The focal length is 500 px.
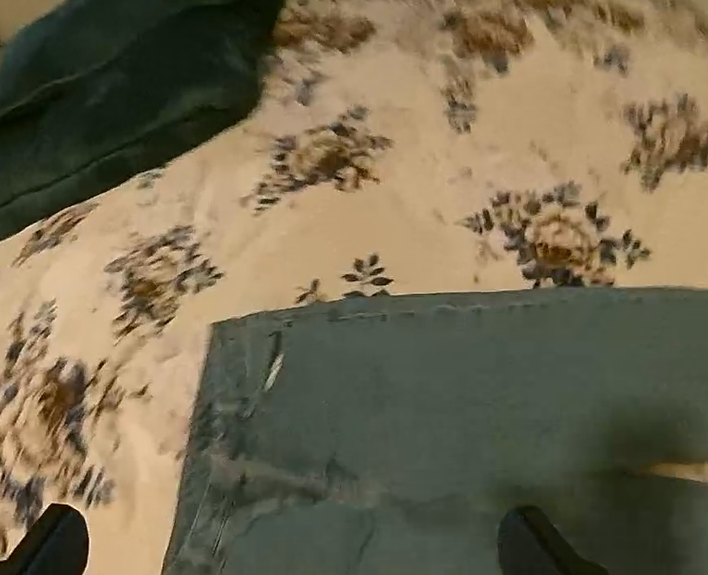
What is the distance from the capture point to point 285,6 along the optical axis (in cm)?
109.7

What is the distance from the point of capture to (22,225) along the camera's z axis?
0.909m

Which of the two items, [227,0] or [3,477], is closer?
[3,477]

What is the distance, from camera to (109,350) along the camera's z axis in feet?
2.102

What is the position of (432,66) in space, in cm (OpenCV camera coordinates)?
(14.8, -39.6, 82.8)

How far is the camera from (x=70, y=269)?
2.531ft

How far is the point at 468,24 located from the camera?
88.6 centimetres

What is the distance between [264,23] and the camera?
3.171 feet

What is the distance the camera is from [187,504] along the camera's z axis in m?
0.474

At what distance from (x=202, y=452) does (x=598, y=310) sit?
46.8 cm

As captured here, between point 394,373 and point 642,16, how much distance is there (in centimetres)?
95.1

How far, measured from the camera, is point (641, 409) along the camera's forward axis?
441 mm

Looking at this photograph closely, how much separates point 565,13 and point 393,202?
64.0cm

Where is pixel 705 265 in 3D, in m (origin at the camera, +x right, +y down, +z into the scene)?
(0.445, -0.045, 0.517)

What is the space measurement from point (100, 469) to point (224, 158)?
53.9 centimetres

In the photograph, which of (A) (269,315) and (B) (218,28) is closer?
(A) (269,315)

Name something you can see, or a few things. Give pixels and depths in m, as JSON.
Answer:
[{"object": "blue denim pants", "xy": [532, 427], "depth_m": 0.458}, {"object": "bed", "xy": [451, 133], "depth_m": 0.722}, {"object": "dark green folded blanket", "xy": [124, 76], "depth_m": 0.869}]

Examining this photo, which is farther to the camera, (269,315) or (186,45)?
(186,45)
